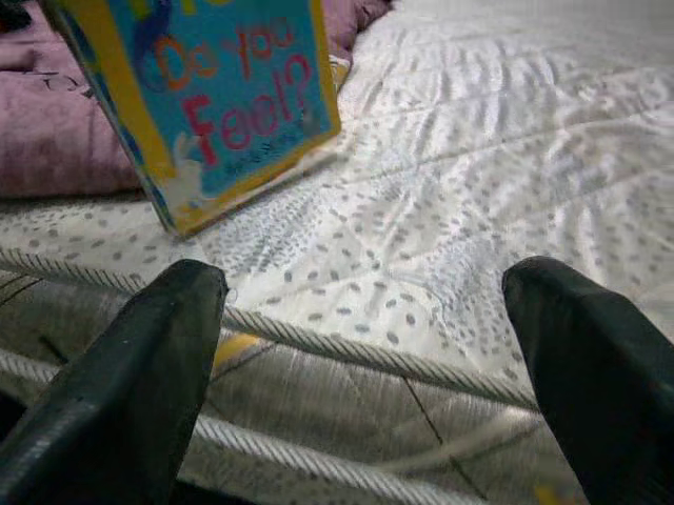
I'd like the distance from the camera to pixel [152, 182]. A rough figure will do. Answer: It's about 26 centimeters away.
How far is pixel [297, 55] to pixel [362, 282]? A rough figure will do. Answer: About 17 centimeters apart.
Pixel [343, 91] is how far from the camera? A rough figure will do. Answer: I'd say 50 centimeters.
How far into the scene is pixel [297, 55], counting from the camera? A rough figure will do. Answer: Its depth is about 31 centimeters.
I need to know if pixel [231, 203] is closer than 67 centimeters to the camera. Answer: yes
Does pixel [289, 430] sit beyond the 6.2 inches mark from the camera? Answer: yes
